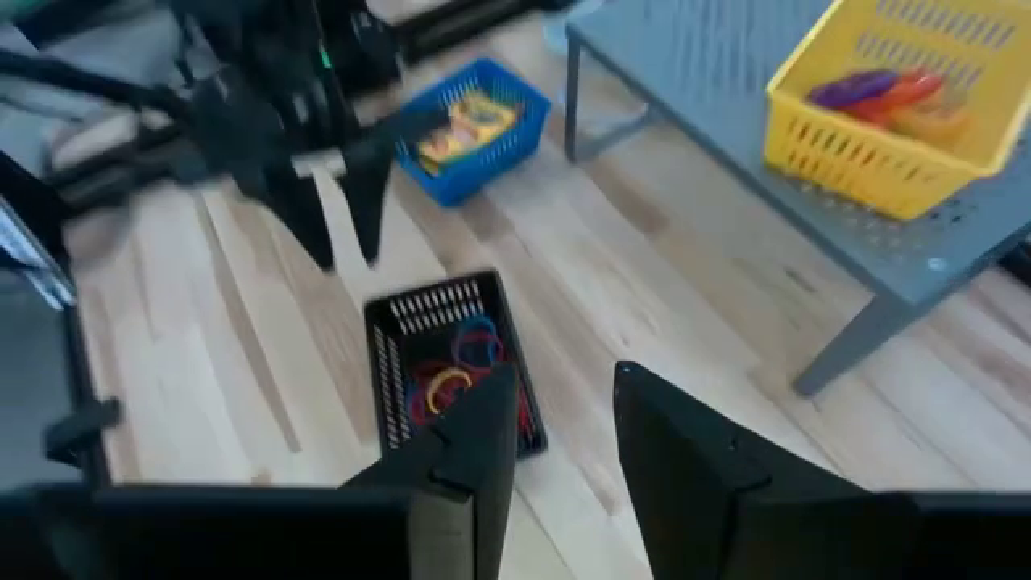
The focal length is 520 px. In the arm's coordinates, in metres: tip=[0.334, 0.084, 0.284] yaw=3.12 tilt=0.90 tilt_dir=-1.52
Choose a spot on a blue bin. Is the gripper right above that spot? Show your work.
Blue bin: pixel (459, 179)
Spot straight below the gripper: (573, 537)
Offset right in the image: about -0.094 m
Offset up in the image: about 0.314 m
Image right, in the arm's axes = (cos(yaw), sin(yaw)) = (cos(3.12), sin(3.12)) = (-1.000, 0.022)
Image up, in the arm's axes = (-sin(yaw), cos(yaw)) = (-0.022, -1.000)
Move = offset right * image right + offset up * image up = -0.094 * (-1.000, 0.022) + 0.314 * (-0.022, -1.000) = (0.087, -0.316) m
New position = tip + move = (0.334, 0.084) + (0.087, -0.316) = (0.421, -0.232) m
Length of the move = sqrt(0.087^2 + (-0.316)^2) = 0.328 m
Lined up (within 0.02 m)? 0.328 >= 0.02, so no
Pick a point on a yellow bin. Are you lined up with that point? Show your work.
Yellow bin: pixel (954, 37)
Spot straight below the gripper: (573, 537)
Offset right in the image: about 0.255 m
Offset up in the image: about 0.268 m
Image right, in the arm's axes = (cos(yaw), sin(yaw)) = (cos(3.12), sin(3.12)) = (-1.000, 0.022)
Image up, in the arm's axes = (-sin(yaw), cos(yaw)) = (-0.022, -1.000)
Move = offset right * image right + offset up * image up = 0.255 * (-1.000, 0.022) + 0.268 * (-0.022, -1.000) = (-0.261, -0.262) m
New position = tip + move = (0.334, 0.084) + (-0.261, -0.262) = (0.073, -0.178) m
Length of the move = sqrt((-0.261)^2 + (-0.262)^2) = 0.370 m
Lined up (within 0.02 m)? 0.370 >= 0.02, so no
